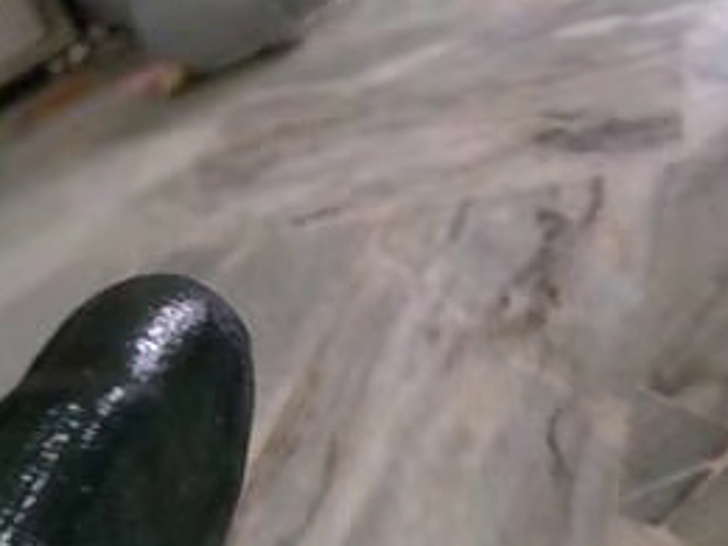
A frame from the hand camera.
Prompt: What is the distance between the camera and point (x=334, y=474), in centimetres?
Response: The camera is 93.2 cm from point (x=334, y=474).

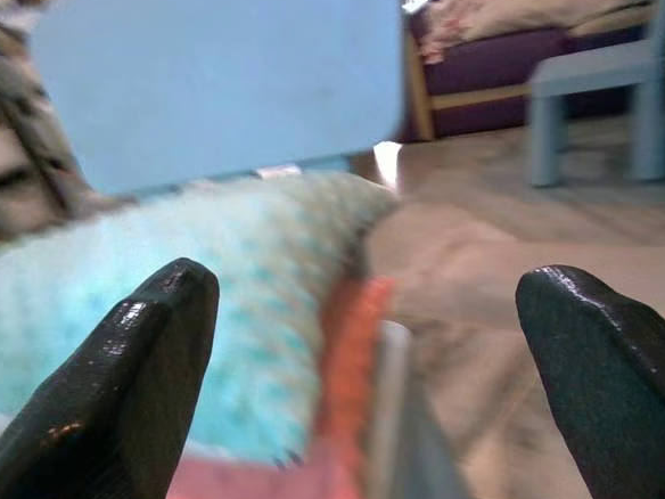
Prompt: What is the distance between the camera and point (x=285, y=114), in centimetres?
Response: The camera is 41.0 cm from point (x=285, y=114).

